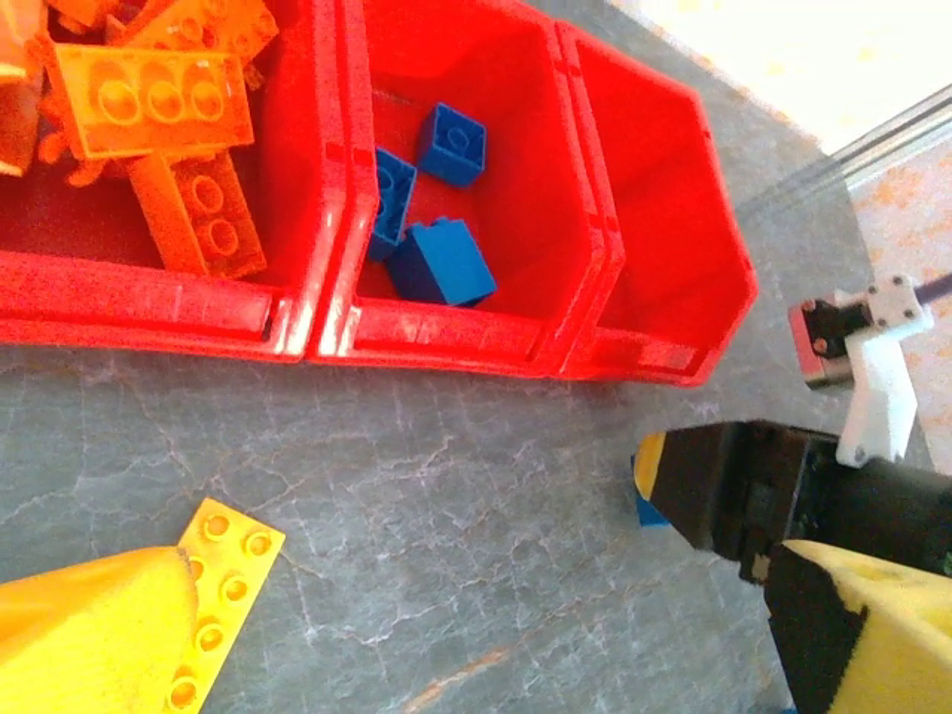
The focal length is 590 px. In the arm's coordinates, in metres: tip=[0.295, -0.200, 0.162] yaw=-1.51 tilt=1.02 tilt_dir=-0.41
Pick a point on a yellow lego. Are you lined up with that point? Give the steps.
Yellow lego: pixel (232, 551)
Going straight down, the gripper lands at: (244, 596)
Offset right in the image: about -0.006 m
Offset up in the image: about 0.015 m
Image right, in the arm's axes = (cos(yaw), sin(yaw)) = (cos(-1.51), sin(-1.51)) = (0.061, -0.998)
Image up, in the arm's axes = (-sin(yaw), cos(yaw)) = (0.998, 0.061)
Move = offset right * image right + offset up * image up = -0.006 * (0.061, -0.998) + 0.015 * (0.998, 0.061) = (0.015, 0.007) m
New position = tip + move = (0.295, -0.200) + (0.015, 0.007) = (0.310, -0.193) m
Distance to move = sqrt(0.015^2 + 0.007^2) = 0.017 m
Lined up (within 0.02 m)? 0.017 < 0.02, so yes
